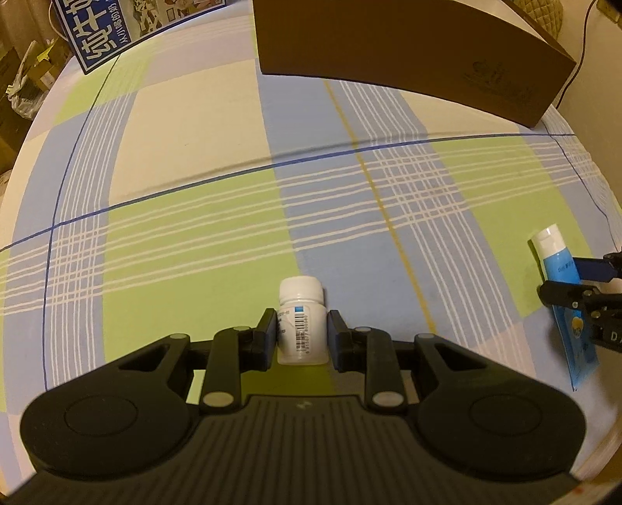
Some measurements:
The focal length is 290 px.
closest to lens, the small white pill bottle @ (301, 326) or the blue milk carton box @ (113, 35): small white pill bottle
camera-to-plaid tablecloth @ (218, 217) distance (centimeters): 20.3
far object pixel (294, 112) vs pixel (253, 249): pixel (294, 112)
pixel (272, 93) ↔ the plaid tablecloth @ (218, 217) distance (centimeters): 14.7
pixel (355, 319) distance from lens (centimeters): 17.3
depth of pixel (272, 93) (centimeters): 26.1
